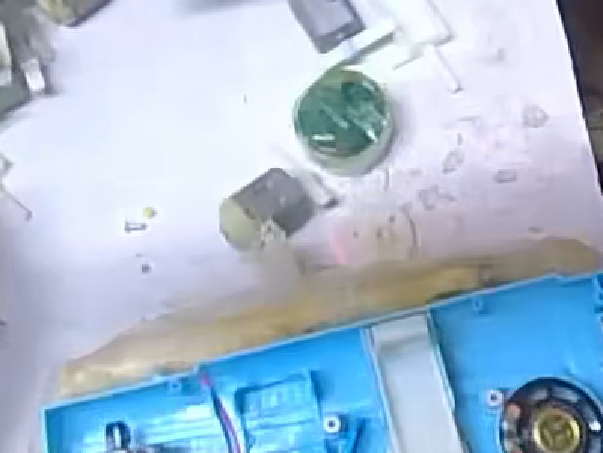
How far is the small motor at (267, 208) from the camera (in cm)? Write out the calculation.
Opposite edges: (225, 239), (305, 186)
Real size ≈ 3.2 cm
Apparent size = √((305 - 225)² + (239 - 186)²) = 96 px
Focal length ≈ 870 px
Distance from the camera = focal length · real size / apparent size = 870 · 3.2 / 96 = 29.0 cm
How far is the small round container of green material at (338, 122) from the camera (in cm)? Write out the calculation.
Opposite edges: (344, 66), (344, 176)
Real size ≈ 3.8 cm
Apparent size = 176 - 66 = 110 px
Distance from the camera = focal length · real size / apparent size = 870 · 3.8 / 110 = 30.1 cm
